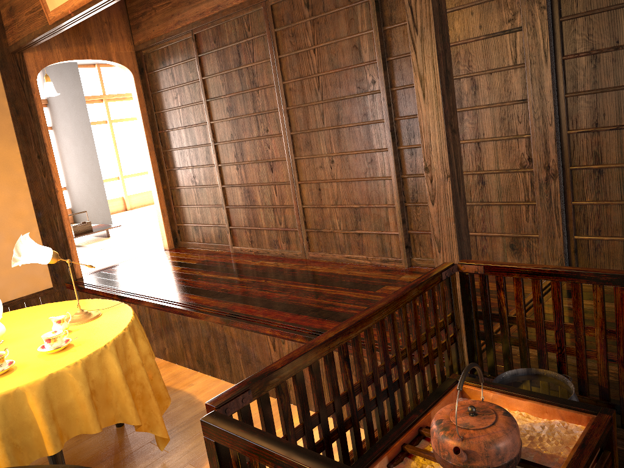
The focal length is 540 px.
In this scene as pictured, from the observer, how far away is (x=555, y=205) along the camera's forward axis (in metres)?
2.94

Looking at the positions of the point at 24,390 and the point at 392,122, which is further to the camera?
the point at 392,122

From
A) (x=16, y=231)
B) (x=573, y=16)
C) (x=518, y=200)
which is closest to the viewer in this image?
(x=573, y=16)

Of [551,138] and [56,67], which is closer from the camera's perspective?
[551,138]

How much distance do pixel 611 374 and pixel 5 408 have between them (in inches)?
89.7

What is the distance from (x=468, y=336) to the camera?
2.01m

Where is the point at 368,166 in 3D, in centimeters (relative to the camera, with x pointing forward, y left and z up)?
(375, -39, 36)

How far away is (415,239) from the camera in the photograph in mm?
3687

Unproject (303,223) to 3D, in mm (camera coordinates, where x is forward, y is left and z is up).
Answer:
(4284, 65, -44)

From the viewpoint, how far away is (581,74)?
2.77 meters

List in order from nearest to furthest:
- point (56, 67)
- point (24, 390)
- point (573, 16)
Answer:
1. point (24, 390)
2. point (573, 16)
3. point (56, 67)

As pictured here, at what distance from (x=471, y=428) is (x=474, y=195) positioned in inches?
91.7

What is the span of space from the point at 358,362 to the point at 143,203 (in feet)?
29.8

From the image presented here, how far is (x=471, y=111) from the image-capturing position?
3.21 meters

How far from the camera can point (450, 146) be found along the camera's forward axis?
6.67ft

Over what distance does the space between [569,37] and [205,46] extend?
2943 mm

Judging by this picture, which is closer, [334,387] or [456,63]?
[334,387]

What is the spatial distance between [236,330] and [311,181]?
1.40 meters

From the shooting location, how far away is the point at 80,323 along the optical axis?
8.96ft

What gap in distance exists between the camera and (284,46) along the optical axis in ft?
13.2

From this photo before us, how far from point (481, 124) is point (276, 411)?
2.02m

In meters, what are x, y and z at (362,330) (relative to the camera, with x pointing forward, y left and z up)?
(1.57, -0.15, -0.33)

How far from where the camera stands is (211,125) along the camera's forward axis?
4789 mm
